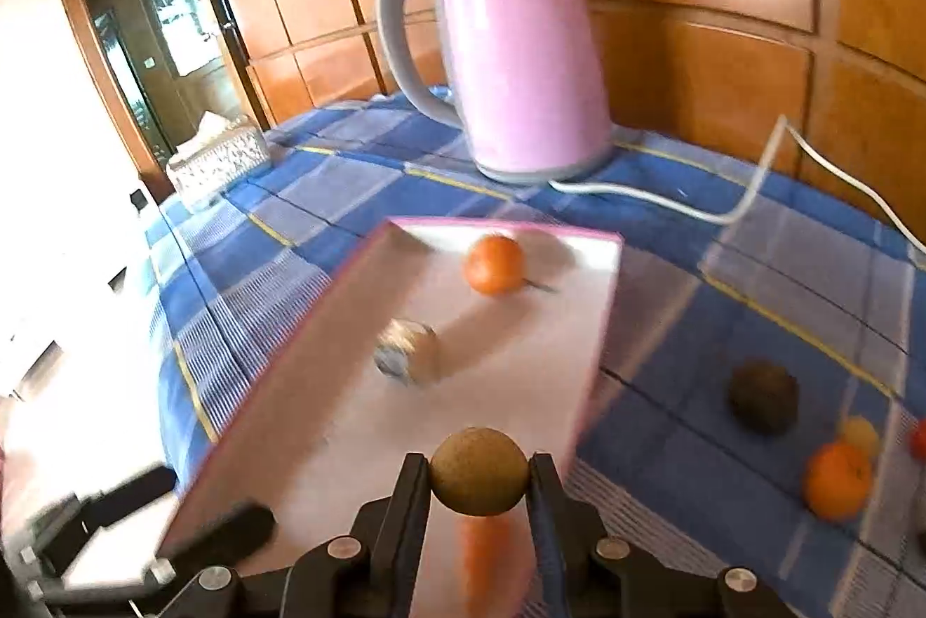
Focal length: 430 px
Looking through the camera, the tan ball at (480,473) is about 10.6 centimeters away.
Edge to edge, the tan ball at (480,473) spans 2.6 centimeters.
